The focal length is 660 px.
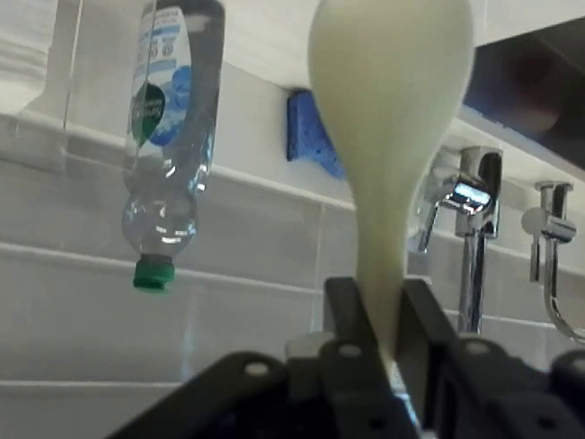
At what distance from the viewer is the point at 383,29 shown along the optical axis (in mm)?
155

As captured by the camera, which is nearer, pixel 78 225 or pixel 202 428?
pixel 202 428

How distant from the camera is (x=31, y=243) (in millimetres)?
517

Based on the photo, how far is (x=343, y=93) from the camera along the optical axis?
16.2cm

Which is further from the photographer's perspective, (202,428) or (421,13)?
(421,13)

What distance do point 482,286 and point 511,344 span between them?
16.3 cm

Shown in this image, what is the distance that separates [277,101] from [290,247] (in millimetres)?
155

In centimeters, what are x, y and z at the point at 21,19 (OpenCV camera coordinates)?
(-17.4, -12.8, 41.8)

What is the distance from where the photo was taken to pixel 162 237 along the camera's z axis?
500 mm

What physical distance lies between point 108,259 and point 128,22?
207mm

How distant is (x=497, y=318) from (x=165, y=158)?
619mm

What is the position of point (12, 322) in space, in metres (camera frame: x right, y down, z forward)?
(-0.219, 0.080, 0.502)

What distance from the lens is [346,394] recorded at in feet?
0.35

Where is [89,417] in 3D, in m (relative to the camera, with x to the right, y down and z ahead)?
(-0.169, 0.165, 0.538)

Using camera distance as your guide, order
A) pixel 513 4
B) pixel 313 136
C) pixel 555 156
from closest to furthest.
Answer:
1. pixel 513 4
2. pixel 313 136
3. pixel 555 156

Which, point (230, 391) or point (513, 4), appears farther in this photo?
point (513, 4)

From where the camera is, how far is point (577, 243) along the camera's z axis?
1119mm

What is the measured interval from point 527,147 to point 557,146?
68 millimetres

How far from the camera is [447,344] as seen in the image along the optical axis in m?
0.13

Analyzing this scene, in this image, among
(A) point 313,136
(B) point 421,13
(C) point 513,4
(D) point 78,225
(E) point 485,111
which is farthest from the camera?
(E) point 485,111

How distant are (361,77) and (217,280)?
1.610 ft

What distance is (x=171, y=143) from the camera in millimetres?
502

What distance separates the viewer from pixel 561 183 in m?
1.02
